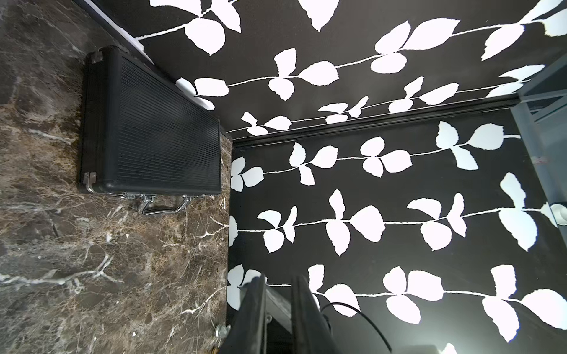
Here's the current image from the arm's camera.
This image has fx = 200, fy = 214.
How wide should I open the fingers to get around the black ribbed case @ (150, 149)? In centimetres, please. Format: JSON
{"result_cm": 20.3}

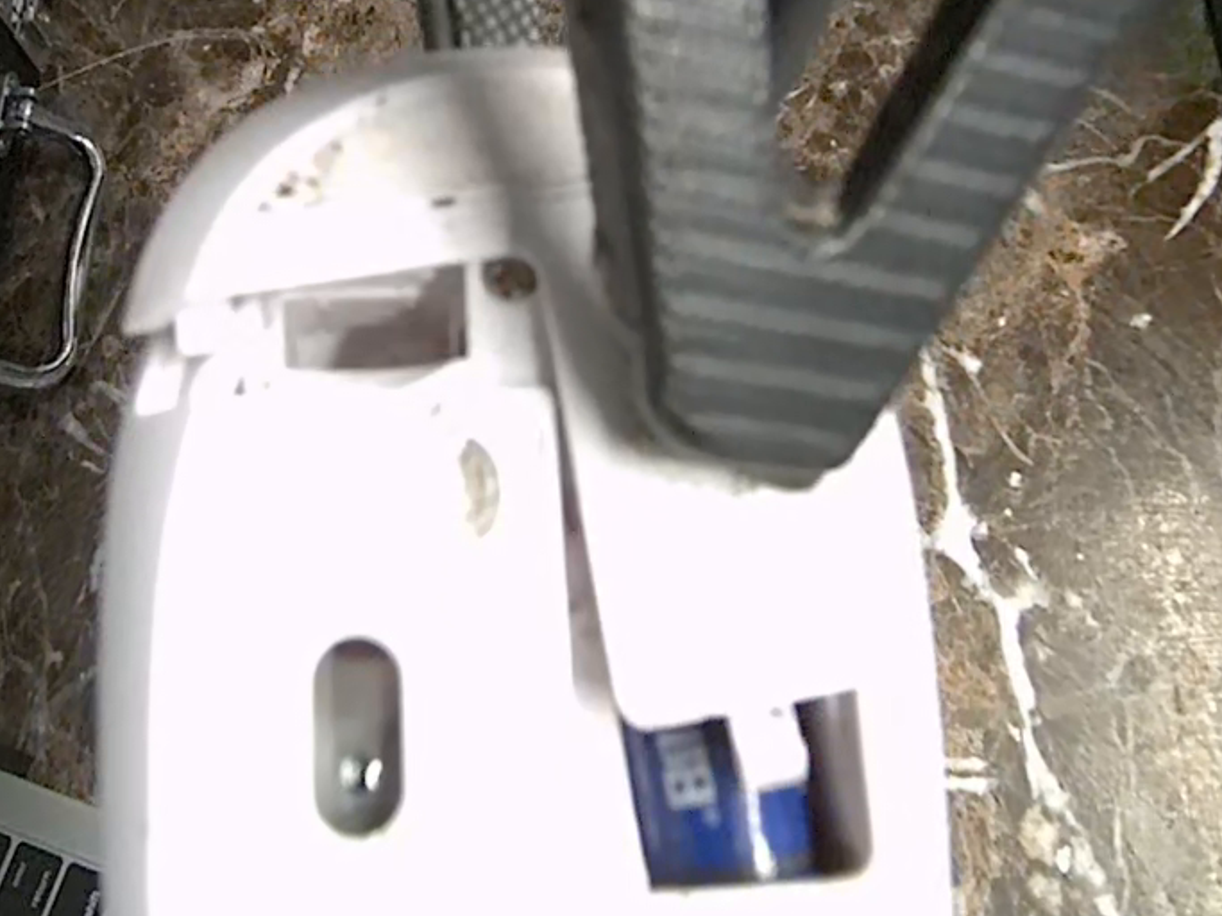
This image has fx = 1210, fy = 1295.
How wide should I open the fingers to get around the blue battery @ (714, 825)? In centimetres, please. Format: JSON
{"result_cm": 1.1}

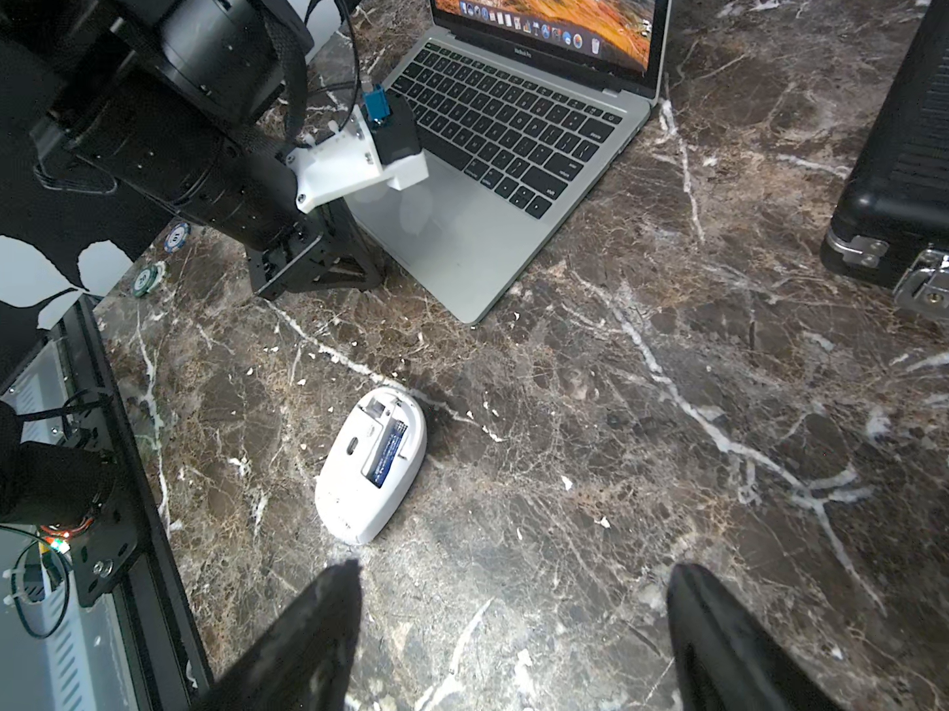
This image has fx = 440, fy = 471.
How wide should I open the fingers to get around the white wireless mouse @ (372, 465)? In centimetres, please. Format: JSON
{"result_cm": 5.9}

